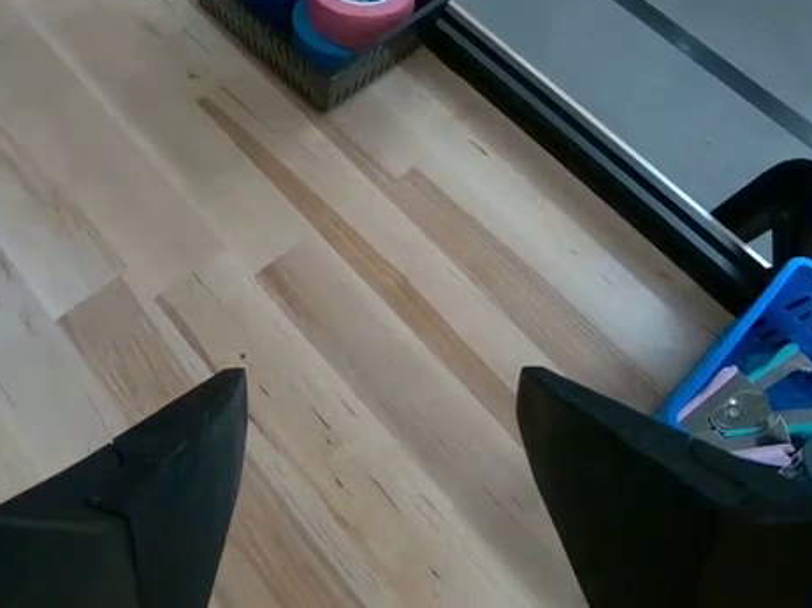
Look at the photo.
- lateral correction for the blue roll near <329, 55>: left
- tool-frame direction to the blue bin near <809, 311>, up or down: down
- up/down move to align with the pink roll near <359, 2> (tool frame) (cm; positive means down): -9.5
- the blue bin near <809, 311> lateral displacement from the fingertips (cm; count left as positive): -21.1
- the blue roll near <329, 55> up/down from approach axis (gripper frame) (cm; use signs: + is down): -6.8
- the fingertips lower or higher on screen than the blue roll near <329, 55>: lower
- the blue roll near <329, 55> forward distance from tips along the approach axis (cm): 25.8
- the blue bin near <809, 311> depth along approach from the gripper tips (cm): 14.9
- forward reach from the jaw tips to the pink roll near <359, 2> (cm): 24.8
